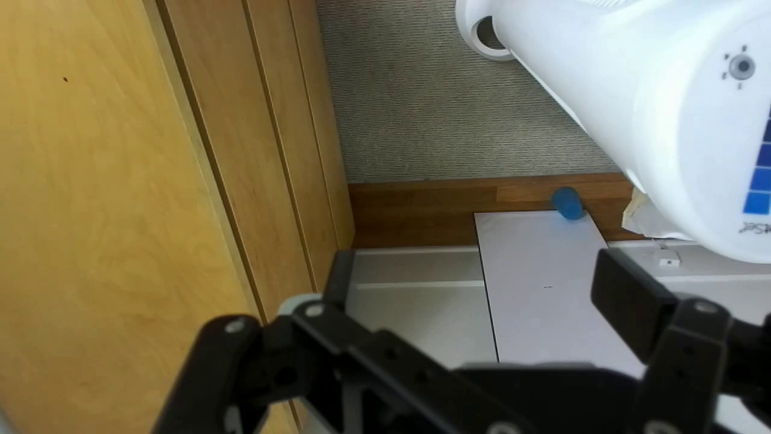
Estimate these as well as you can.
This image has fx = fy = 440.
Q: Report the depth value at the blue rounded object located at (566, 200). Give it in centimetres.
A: 127.9 cm
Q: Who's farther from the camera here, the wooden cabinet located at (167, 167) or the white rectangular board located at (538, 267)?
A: the white rectangular board
